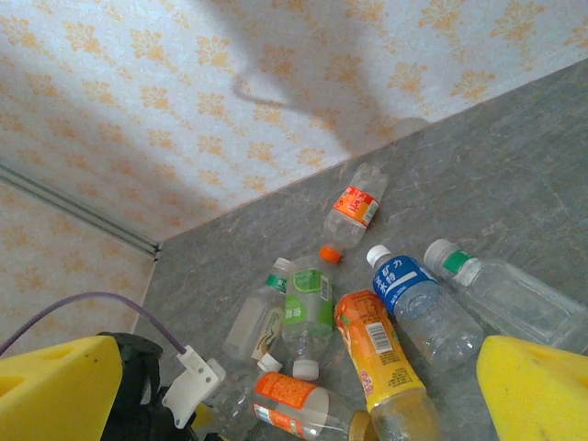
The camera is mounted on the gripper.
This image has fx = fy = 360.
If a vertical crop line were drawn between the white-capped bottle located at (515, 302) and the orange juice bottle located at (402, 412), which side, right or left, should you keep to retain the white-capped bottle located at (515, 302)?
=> right
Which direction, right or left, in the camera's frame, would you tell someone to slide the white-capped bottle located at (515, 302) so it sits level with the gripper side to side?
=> left
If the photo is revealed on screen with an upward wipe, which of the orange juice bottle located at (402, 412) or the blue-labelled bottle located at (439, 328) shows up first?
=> the orange juice bottle
